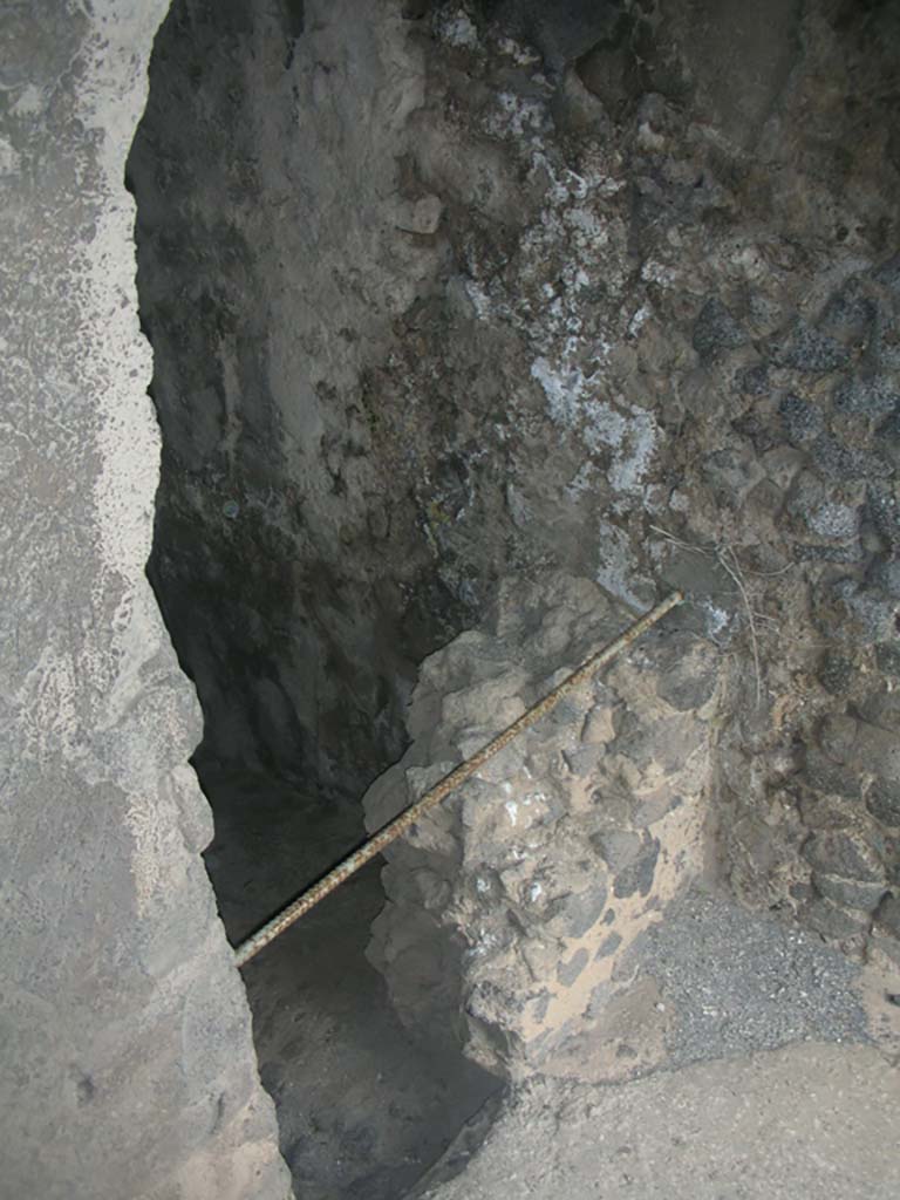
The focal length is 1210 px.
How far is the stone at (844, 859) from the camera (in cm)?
199.3
